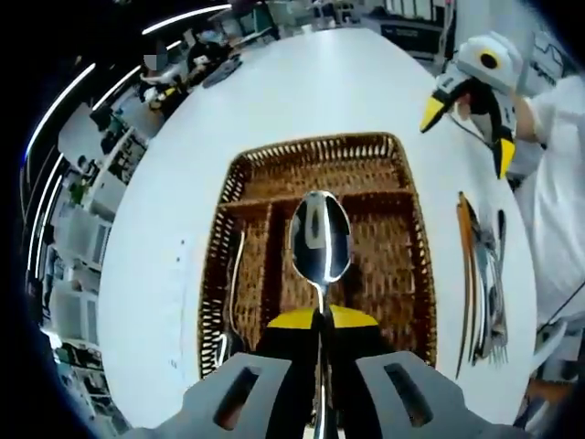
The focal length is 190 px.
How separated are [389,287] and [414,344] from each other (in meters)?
0.072

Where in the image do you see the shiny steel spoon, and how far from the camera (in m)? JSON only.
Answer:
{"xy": [320, 238], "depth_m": 0.124}

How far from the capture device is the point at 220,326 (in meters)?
0.201

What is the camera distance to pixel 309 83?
0.418 meters

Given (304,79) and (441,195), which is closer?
(441,195)

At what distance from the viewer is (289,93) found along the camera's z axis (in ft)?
1.350

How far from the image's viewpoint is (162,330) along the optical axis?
22.5 centimetres

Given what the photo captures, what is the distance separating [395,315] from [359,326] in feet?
0.399

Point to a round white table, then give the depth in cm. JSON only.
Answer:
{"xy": [274, 101], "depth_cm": 41.1}

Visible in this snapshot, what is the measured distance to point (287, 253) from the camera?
231 millimetres

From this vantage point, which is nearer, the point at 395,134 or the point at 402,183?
the point at 402,183

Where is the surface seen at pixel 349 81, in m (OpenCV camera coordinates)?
(0.093, -0.360, 0.386)

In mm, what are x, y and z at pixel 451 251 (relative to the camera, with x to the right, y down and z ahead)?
(169, 33, 192)

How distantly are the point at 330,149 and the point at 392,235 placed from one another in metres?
0.146

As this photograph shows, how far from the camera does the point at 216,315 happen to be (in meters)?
0.201

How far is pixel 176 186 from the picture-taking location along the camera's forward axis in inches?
14.32

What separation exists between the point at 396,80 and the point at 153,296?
2.395ft

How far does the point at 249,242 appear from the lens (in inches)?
9.63

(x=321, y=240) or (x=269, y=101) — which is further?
(x=269, y=101)
